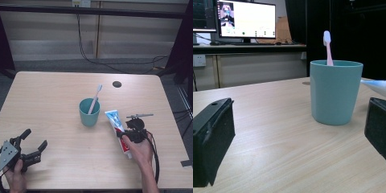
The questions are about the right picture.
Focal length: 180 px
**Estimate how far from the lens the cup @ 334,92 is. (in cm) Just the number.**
27.5

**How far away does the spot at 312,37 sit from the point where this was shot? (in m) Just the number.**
1.452

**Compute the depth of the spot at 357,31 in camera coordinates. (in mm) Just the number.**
1458

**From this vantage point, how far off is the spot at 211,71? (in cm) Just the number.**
139.4

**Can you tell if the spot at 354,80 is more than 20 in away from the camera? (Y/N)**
N

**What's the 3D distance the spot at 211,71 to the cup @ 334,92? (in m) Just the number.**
1.339

